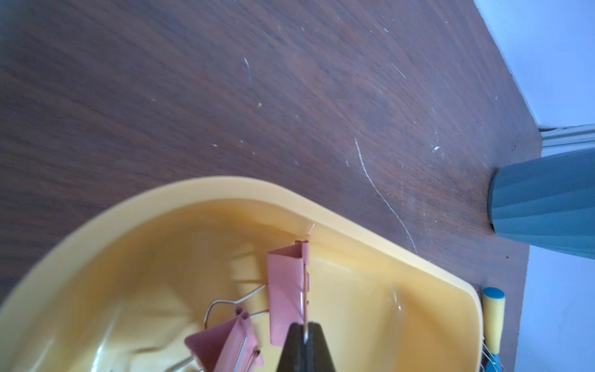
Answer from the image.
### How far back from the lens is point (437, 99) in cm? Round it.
24 cm

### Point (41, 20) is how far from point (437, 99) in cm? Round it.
29 cm

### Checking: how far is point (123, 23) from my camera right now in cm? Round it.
10 cm

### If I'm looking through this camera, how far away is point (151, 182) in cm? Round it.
11 cm

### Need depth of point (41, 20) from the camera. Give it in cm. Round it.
9 cm

